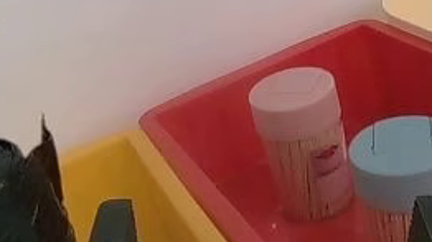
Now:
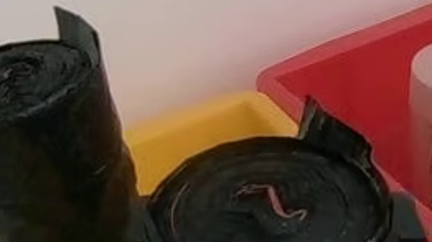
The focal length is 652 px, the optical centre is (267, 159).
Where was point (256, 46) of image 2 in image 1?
[149, 93]
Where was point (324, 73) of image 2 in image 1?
[199, 108]
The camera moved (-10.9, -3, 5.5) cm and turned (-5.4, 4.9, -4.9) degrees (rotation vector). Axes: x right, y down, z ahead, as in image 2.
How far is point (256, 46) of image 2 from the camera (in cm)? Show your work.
In image 1: (149, 93)
Lens distortion: small
Without the rotation = (149, 93) rotated by (5.4, -4.9, 4.9) degrees = (97, 16)
Parallax in x = 97 - 256 = -159 px
Pixels from centre = 97 - 267 = -170 px
Depth = (focal length × move right - pixels from centre × move ahead) / parallax = (652 × (-10.9) - (-170) × 5.5) / (-159) = (-7106.8 - (-935)) / (-159) = -6171.8 / (-159) = 38.8 cm
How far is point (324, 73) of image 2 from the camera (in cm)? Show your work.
In image 1: (199, 108)
Lens distortion: small
Without the rotation = (199, 108) rotated by (5.4, -4.9, 4.9) degrees = (148, 36)
Parallax in x = 148 - 324 = -176 px
Pixels from centre = 148 - 267 = -119 px
Depth = (focal length × move right - pixels from centre × move ahead) / parallax = (652 × (-10.9) - (-119) × 5.5) / (-176) = (-7106.8 - (-654.5)) / (-176) = -6452.3 / (-176) = 36.7 cm
